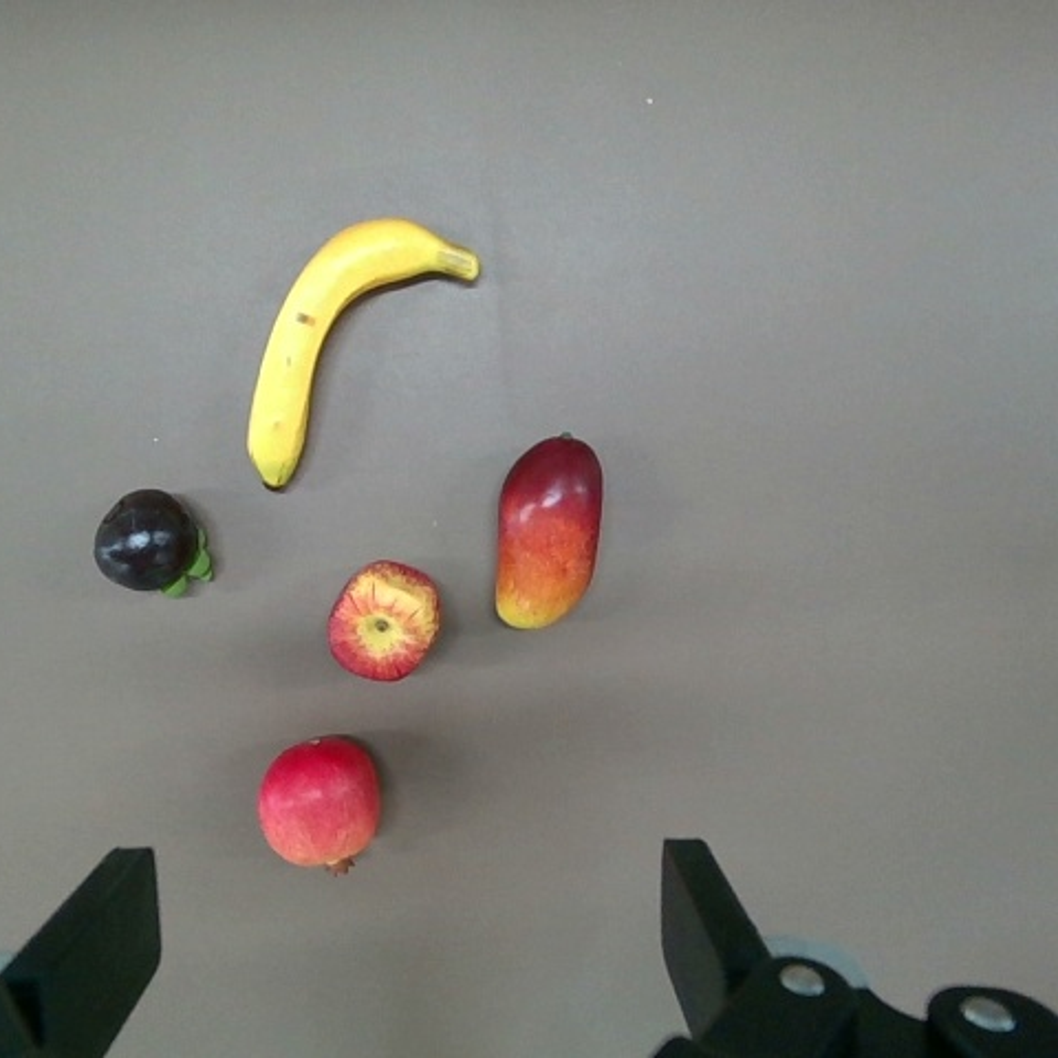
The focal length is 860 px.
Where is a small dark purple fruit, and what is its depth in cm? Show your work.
Pixel: (148, 541)
Edge pixels: (124, 588), (170, 495)
Apparent span = sqrt((170 - 124)^2 + (588 - 495)^2) = 104 px
True span: about 6.3 cm
Distance from the camera = focal length * true span / apparent span = 860 * 6.3 / 104 = 52.1 cm
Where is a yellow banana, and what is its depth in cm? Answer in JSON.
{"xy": [316, 331], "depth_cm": 51.3}
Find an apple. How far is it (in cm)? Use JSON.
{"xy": [384, 622], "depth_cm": 51.0}
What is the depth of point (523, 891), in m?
0.601
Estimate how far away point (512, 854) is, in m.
0.597
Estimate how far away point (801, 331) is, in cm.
54.7
